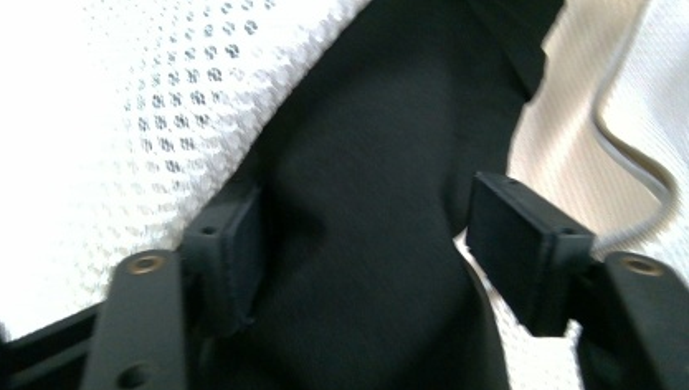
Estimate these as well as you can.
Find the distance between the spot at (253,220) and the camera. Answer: approximately 0.074 meters
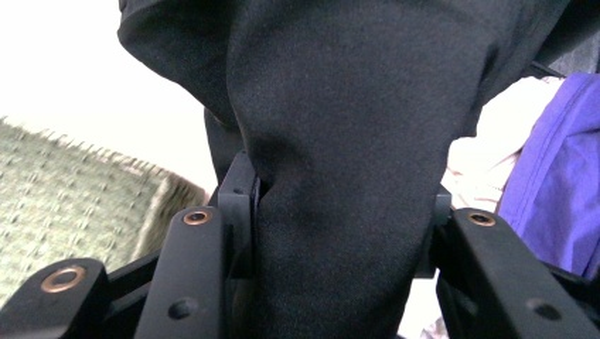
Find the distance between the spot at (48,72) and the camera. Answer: approximately 0.273 meters
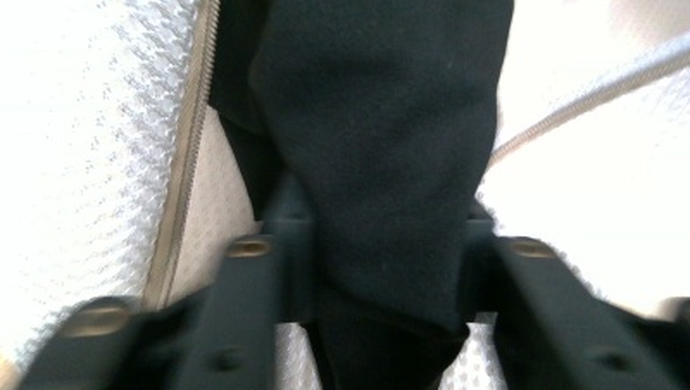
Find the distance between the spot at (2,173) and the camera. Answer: approximately 0.119 meters
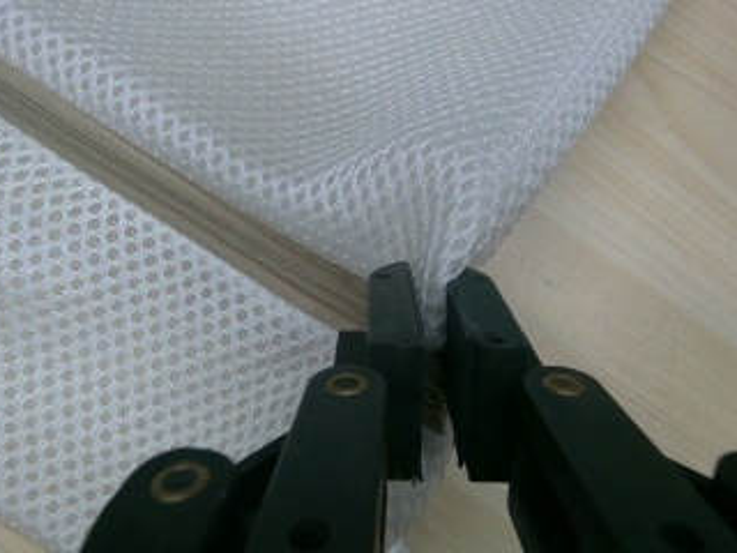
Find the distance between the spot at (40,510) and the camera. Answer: approximately 0.100 meters
